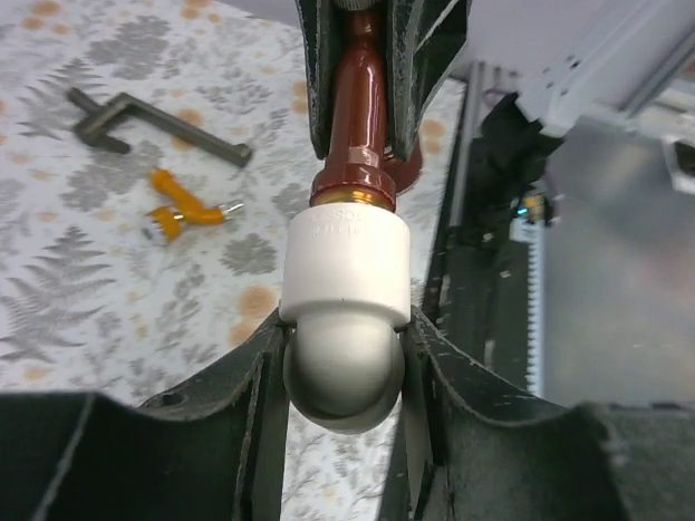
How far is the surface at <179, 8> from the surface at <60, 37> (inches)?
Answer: 7.2 in or so.
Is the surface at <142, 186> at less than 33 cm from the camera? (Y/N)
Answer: N
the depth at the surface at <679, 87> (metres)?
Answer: I'd say 0.847 m.
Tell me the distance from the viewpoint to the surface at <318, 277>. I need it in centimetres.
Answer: The surface at <318, 277> sits about 11.1 cm away.
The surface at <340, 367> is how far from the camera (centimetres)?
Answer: 10.8 cm, roughly.
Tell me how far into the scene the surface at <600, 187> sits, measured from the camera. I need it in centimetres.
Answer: Depth: 66.6 cm.
